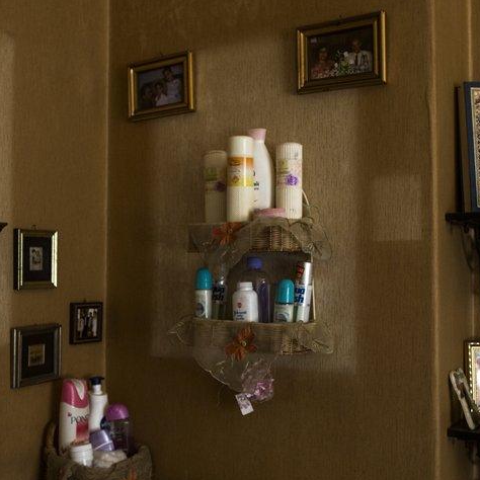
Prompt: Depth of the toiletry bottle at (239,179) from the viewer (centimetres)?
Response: 178.4 cm

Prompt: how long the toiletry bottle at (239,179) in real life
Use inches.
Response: 7.9 in

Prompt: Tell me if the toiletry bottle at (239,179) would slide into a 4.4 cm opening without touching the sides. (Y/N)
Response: N

